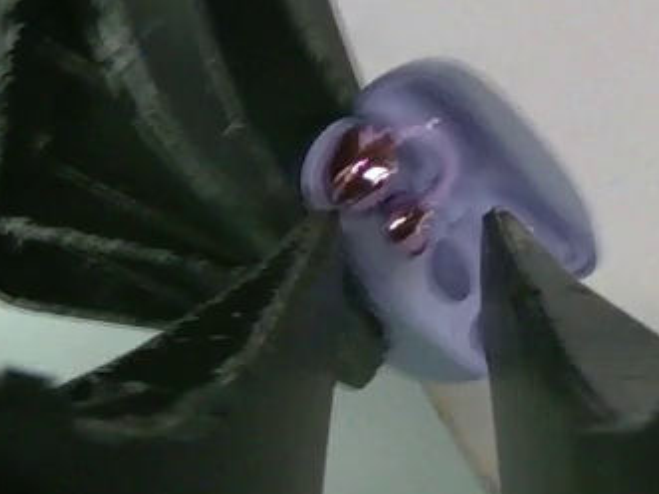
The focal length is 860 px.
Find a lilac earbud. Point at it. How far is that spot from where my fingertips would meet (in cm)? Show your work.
Where the fingertips would meet: pixel (410, 228), depth ≈ 14.9 cm
Lilac earbud: pixel (433, 160), depth ≈ 16.5 cm
Forward = object depth - fingertip depth = 16.5 - 14.9 = 1.6 cm
Right of the fingertips ≈ 0.4 cm
Down from the fingertips ≈ -1.1 cm
Total distance = √(forward² + right² + down²) = √(1.6² + 0.4² + (-1.1)²) = 2.0 cm
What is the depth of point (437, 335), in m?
0.166
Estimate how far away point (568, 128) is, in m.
0.659
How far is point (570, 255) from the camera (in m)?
0.173
